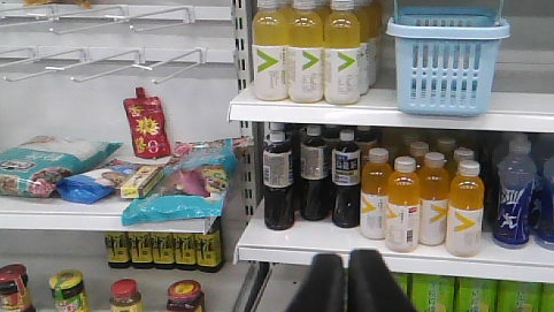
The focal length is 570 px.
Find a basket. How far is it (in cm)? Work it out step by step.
Location: (447, 45)
Opposite edges: (395, 49), (498, 49)
Size in pixels = 498 - 395 = 103 px
Real size: about 16.2 cm
Distance from the camera = focal length * real size / size in pixels = 570 * 16.2 / 103 = 89.7 cm
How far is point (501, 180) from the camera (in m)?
1.10
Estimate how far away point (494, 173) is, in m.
1.16
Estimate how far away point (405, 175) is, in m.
1.07
